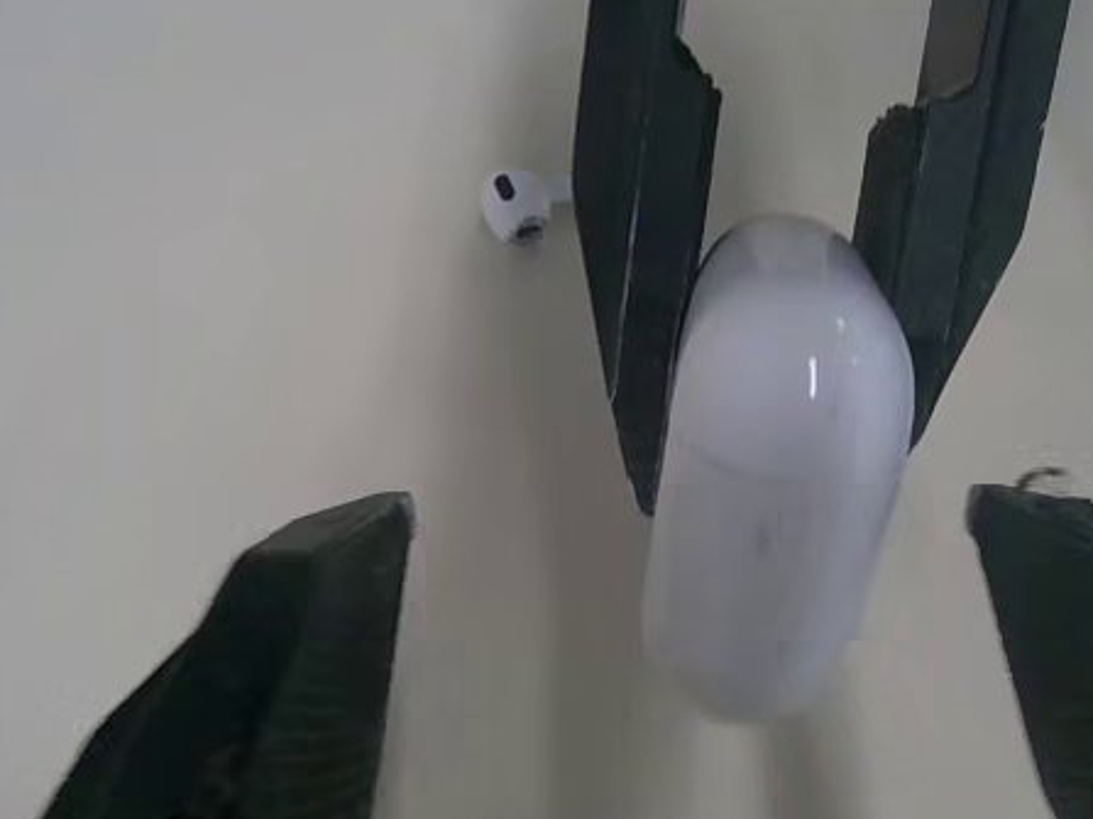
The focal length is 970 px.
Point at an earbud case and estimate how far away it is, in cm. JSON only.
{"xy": [776, 458], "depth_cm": 7.8}
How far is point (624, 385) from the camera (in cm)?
10.4
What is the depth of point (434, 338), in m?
0.20
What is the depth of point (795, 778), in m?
0.15
